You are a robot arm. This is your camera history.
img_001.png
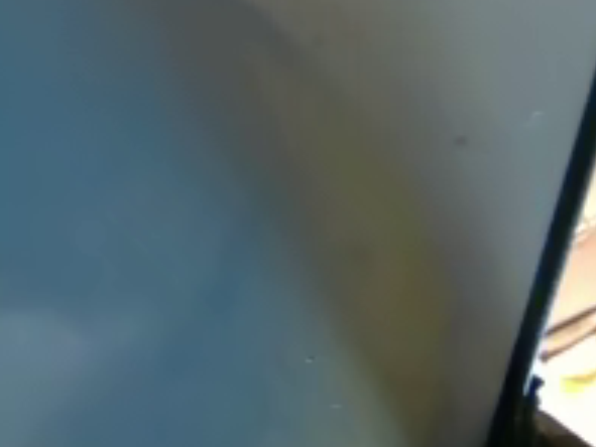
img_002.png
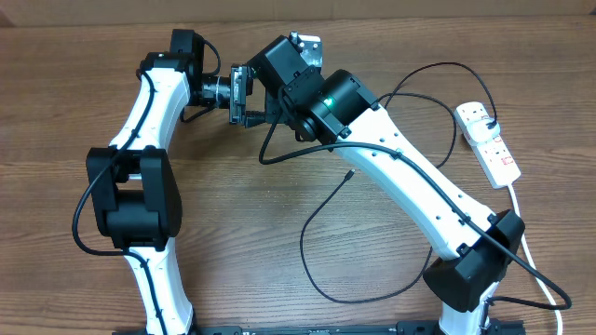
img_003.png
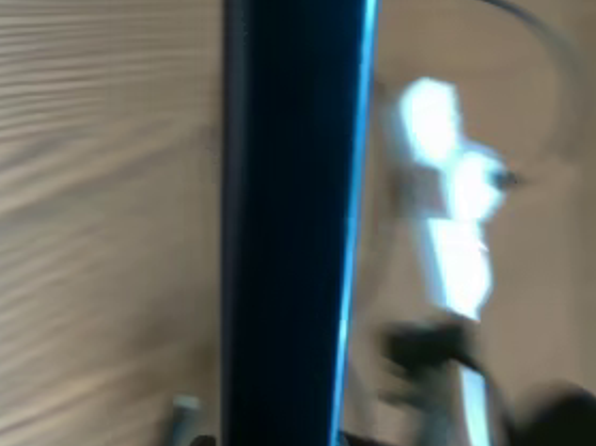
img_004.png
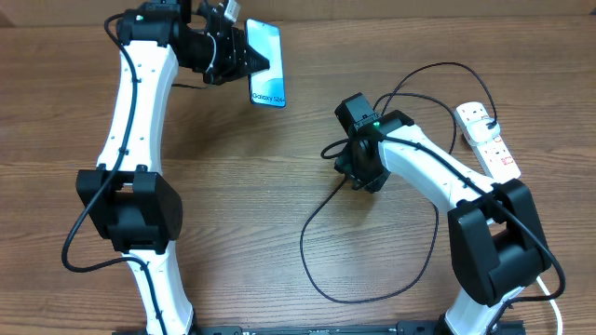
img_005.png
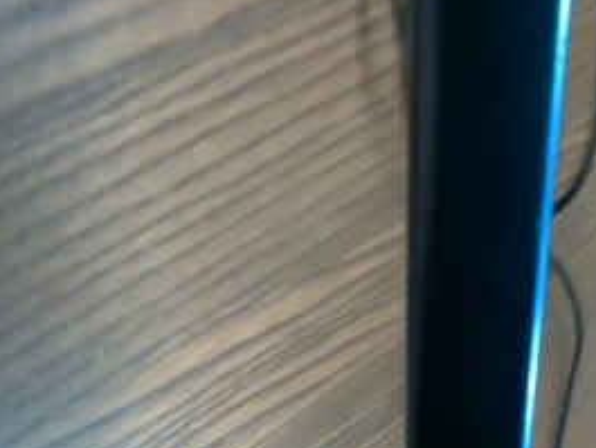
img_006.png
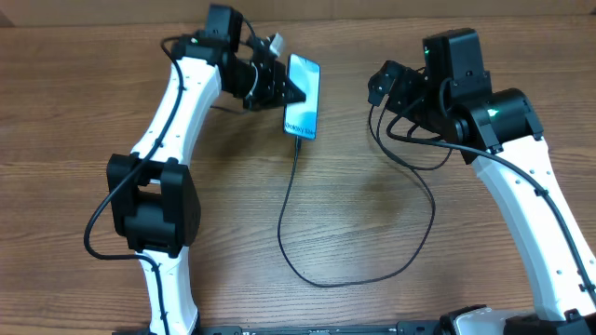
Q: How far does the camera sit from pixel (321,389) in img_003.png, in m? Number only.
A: 0.054
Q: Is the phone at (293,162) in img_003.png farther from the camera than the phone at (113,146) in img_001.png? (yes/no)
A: No.
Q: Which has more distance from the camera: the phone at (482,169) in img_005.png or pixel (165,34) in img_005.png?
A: pixel (165,34) in img_005.png
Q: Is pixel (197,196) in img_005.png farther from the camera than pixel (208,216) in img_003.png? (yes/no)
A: No.
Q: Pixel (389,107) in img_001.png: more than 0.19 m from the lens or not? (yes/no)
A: No.
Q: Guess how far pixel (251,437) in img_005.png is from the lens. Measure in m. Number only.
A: 0.280
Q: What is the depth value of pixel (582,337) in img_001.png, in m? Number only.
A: 1.134
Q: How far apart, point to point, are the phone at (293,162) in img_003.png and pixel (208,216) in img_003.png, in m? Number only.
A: 0.360
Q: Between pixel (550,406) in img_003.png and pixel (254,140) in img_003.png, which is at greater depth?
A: pixel (550,406) in img_003.png
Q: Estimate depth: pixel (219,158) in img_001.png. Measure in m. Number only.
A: 0.078
